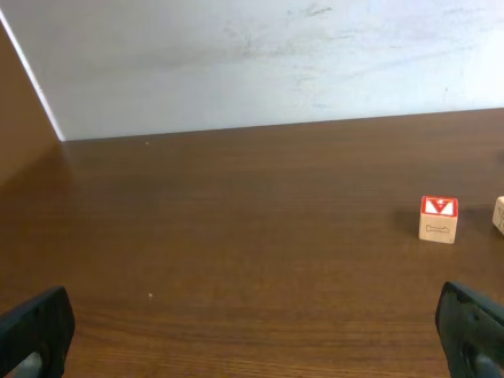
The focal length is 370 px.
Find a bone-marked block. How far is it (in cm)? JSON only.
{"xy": [438, 211], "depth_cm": 33.2}
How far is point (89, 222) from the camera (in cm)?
46.2
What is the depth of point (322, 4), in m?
0.53
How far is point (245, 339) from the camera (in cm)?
28.5
